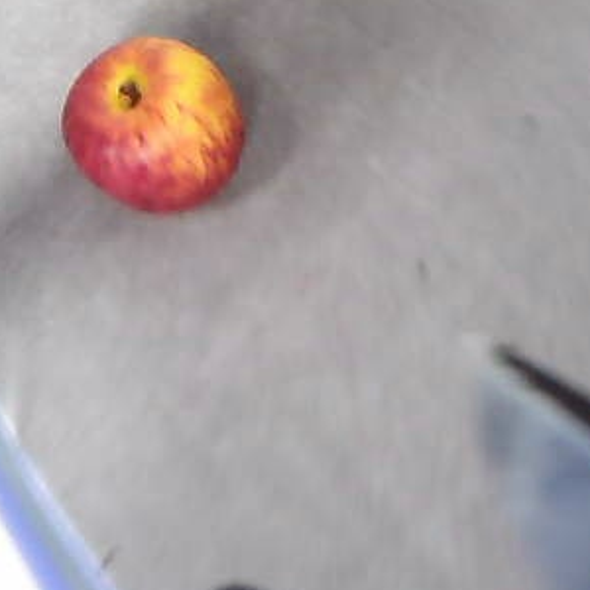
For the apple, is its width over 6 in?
no
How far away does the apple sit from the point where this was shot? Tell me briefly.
The camera sees the apple at a depth of 14.3 in.
